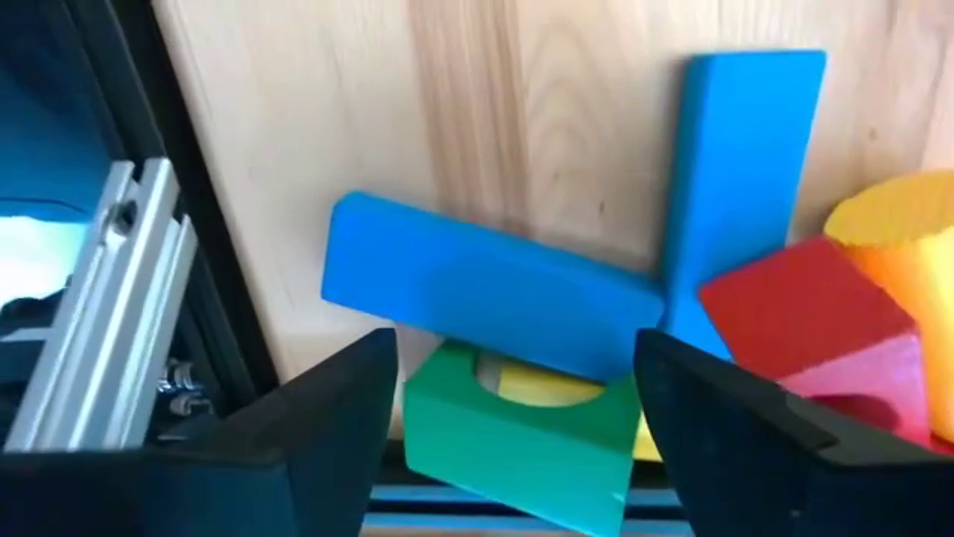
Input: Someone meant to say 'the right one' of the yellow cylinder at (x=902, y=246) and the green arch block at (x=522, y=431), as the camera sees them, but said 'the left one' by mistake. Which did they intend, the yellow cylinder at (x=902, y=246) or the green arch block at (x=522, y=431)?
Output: The yellow cylinder
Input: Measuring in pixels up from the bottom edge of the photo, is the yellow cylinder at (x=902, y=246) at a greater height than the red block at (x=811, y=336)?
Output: Yes
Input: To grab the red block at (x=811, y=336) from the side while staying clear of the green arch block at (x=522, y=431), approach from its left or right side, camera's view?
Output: Right
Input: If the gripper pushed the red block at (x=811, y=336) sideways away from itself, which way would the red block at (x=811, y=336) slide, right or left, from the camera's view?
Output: Right
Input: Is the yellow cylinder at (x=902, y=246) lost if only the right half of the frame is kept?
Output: No
